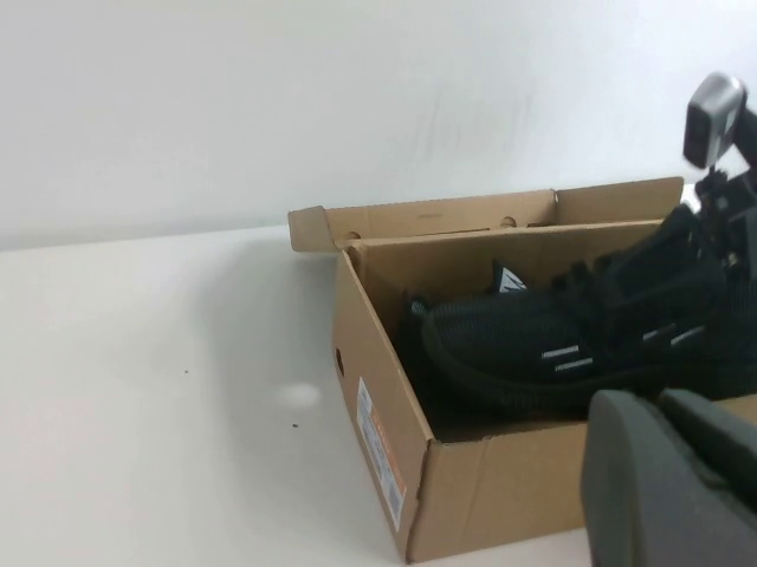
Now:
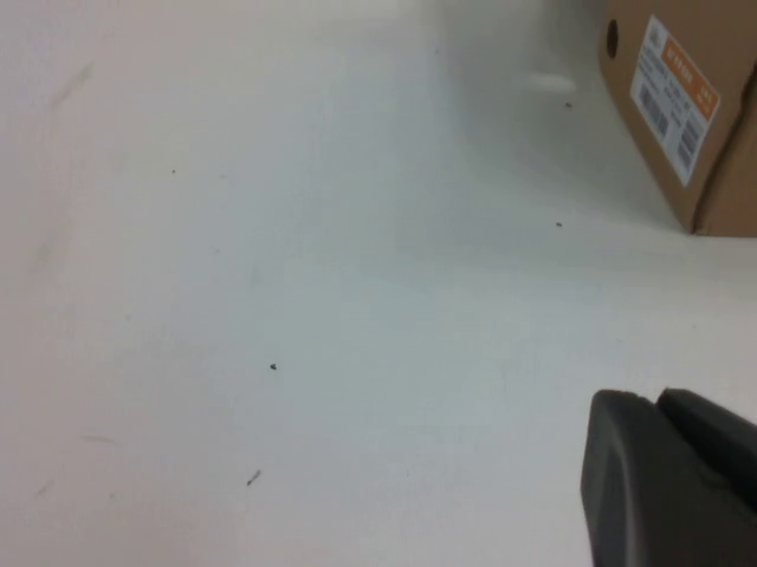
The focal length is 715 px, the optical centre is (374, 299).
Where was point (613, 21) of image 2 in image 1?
[338, 350]
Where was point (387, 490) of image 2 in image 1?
out of view
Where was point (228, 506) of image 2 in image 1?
out of view
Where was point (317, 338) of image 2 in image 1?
out of view
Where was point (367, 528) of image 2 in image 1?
out of view
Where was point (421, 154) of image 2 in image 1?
[201, 522]
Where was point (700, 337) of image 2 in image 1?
out of view
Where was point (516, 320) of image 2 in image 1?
out of view
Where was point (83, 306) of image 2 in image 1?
out of view
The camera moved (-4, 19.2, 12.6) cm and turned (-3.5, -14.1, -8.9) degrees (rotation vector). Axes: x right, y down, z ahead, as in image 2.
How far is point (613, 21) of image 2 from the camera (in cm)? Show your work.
In image 1: (338, 350)
Lens distortion: small
Without the rotation = (338, 350) rotated by (3.5, 14.1, 8.9) degrees = (511, 314)
Parallax in y = 314 - 21 = 293 px
Pixels from centre = 314 - 299 = 15 px
Depth = (focal length · move down - pixels from centre · move ahead) / parallax = (715 · 19.2 - 15 · 12.6) / 293 = (13728 - 189) / 293 = 13539 / 293 = 46.2 cm
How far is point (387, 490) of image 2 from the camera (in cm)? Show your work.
In image 1: out of view, so can't triangulate
Depth ≈ 23.4 cm
